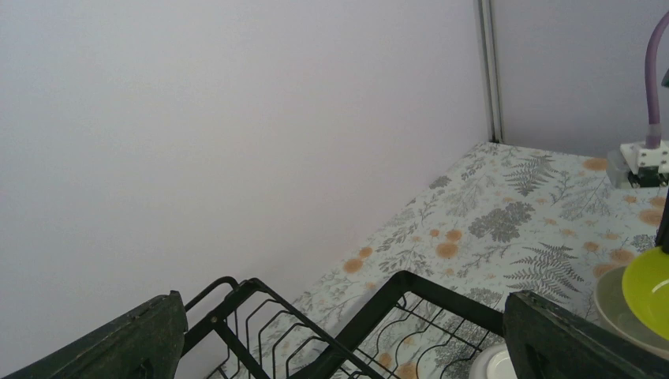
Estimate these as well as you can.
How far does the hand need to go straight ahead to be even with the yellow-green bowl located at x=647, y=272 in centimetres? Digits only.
22.9
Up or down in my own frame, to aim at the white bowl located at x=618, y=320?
down
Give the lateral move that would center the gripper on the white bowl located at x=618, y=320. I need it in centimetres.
right: 31.5
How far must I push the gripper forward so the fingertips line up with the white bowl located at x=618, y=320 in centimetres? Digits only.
21.6
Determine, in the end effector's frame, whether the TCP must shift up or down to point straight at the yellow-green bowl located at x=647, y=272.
down
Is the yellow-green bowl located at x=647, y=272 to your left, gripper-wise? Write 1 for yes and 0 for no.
0
